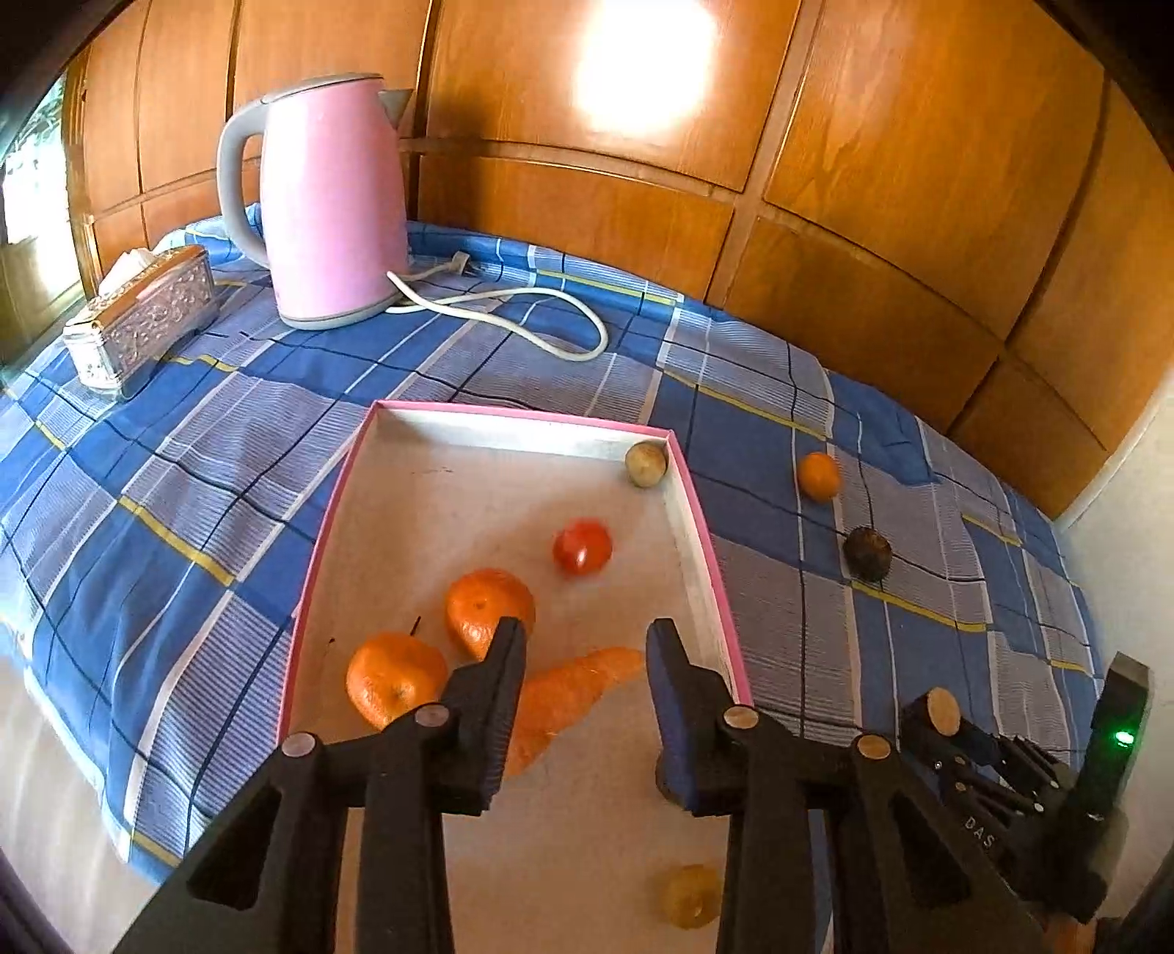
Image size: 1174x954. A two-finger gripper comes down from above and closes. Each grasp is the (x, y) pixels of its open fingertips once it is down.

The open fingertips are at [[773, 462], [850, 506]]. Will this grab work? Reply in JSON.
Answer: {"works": true}

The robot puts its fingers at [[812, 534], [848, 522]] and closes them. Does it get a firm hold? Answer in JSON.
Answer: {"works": false, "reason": "misses"}

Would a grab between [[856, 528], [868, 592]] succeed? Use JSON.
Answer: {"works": true}

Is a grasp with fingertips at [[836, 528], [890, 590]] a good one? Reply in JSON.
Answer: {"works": true}

